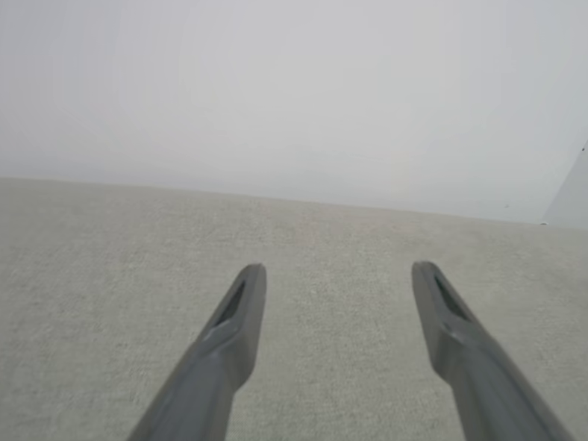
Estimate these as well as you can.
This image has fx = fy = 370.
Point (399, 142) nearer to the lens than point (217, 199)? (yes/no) no
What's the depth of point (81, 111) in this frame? 489 mm
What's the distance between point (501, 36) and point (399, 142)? 215 mm
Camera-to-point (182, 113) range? 507 mm
